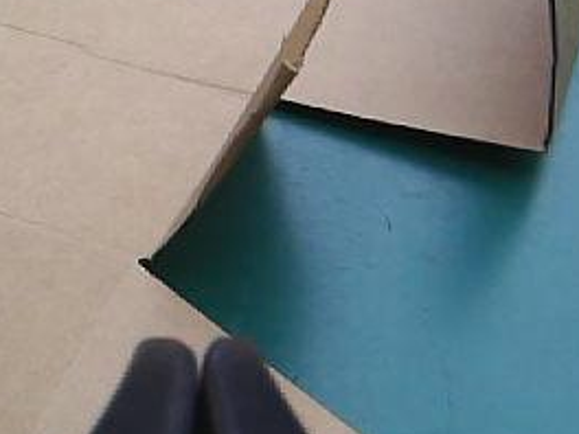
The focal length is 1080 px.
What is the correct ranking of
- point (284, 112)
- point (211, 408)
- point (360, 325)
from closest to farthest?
point (211, 408) → point (360, 325) → point (284, 112)

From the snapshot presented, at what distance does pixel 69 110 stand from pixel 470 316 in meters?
0.161

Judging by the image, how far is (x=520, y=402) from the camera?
12.59 inches

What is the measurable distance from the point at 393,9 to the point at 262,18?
55 mm

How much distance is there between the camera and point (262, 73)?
1.360 ft

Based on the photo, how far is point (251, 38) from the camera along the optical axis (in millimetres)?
429

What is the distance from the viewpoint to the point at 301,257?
350 millimetres

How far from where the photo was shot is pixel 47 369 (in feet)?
1.023

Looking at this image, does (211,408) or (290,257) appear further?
(290,257)

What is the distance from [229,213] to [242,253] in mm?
18

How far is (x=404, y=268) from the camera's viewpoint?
35.1cm

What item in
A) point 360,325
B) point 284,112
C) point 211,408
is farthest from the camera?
point 284,112

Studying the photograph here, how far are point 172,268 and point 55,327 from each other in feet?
0.140

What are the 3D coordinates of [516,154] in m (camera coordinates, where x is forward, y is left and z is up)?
(0.392, -0.080, 0.023)

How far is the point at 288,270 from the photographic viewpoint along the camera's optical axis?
1.137 ft

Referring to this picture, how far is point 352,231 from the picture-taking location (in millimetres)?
361

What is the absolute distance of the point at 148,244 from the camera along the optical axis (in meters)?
0.348

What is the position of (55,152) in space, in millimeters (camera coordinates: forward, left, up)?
(376, 82, 23)

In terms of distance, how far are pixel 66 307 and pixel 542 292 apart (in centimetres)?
14.7

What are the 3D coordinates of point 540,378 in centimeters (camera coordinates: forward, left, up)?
(32.6, -7.1, -4.6)

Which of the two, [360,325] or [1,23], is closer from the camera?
[360,325]

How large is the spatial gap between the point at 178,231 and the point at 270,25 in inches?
4.79
